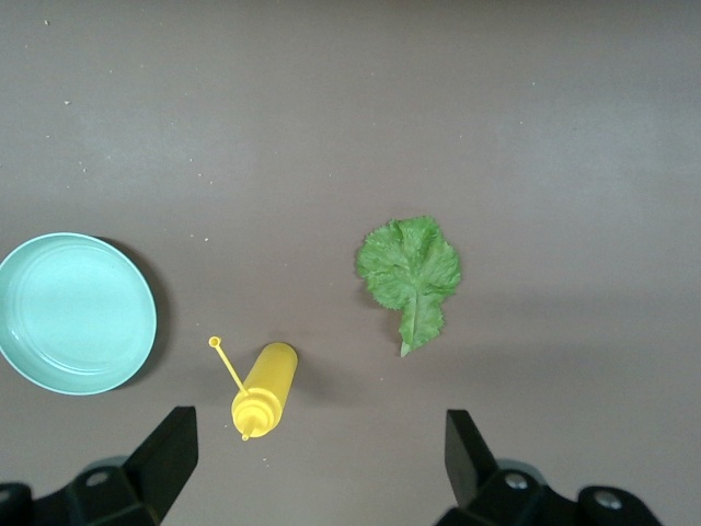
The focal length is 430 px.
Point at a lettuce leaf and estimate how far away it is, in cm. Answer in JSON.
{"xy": [408, 263], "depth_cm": 50.9}
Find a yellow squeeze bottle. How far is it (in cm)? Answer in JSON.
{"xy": [259, 402], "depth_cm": 38.4}
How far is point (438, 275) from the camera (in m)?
0.506
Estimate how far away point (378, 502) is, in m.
0.562
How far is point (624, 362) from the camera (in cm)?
53.6
